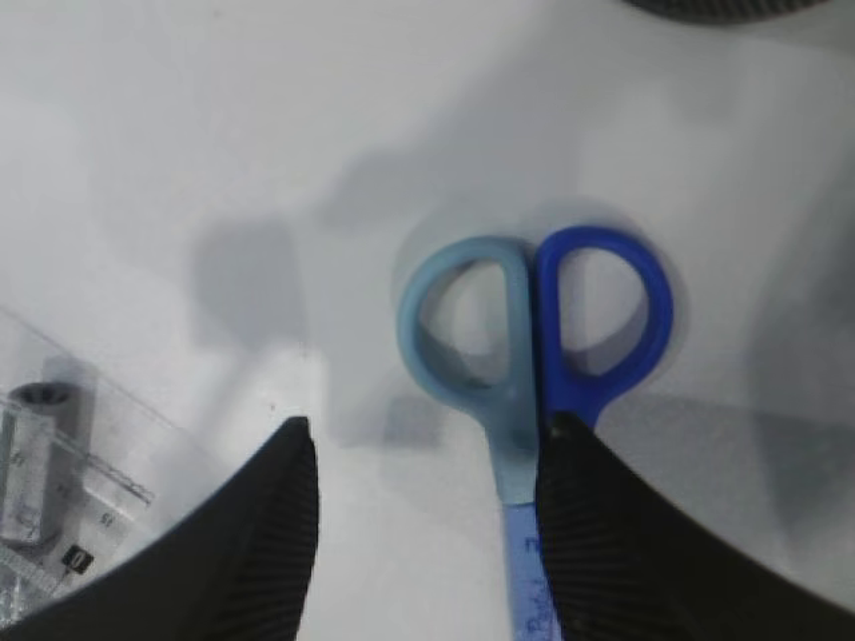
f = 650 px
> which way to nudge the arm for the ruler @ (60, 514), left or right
left
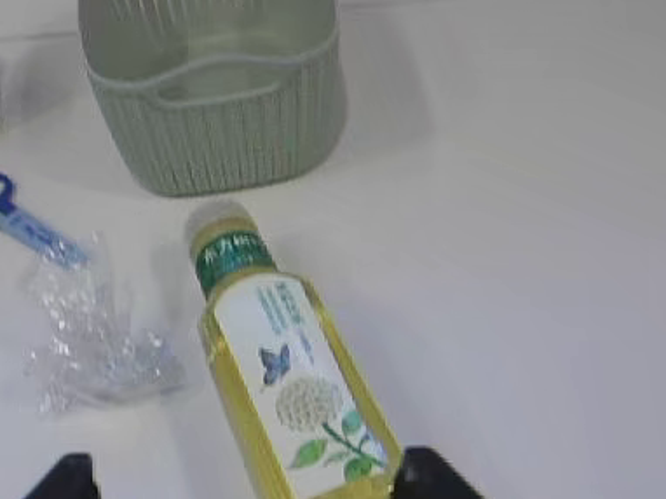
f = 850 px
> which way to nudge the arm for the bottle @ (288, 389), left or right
right
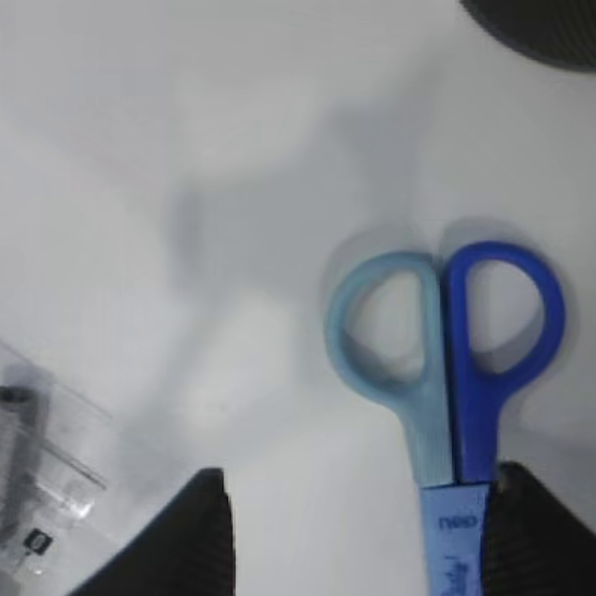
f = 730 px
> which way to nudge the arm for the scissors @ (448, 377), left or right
right
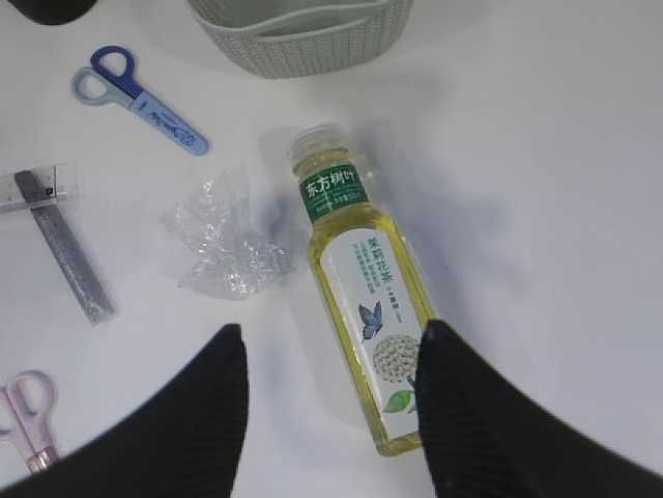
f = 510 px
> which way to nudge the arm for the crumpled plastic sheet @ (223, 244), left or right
left
